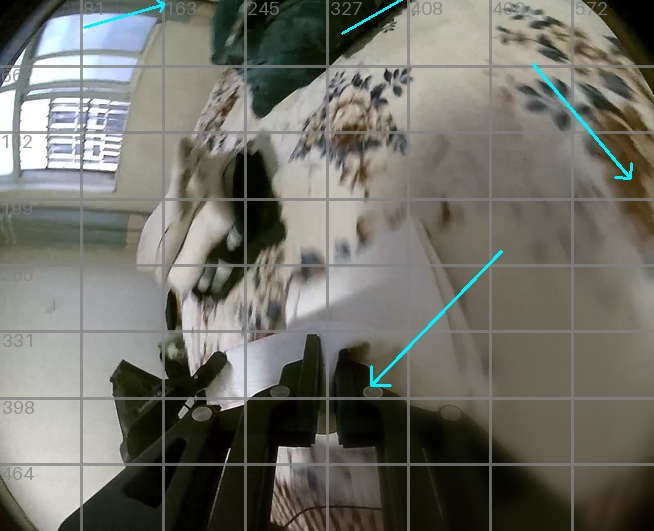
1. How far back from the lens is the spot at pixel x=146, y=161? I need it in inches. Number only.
44.1
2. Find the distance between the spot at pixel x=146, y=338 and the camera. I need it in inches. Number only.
57.4
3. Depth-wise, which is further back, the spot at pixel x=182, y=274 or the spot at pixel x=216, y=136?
spot at pixel x=216, y=136
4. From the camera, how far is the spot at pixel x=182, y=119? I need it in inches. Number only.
39.8
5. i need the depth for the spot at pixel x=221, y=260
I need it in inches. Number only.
16.1
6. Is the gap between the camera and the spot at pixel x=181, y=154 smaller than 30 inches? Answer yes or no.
Yes.
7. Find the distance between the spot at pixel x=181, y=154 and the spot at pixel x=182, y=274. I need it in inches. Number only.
8.6
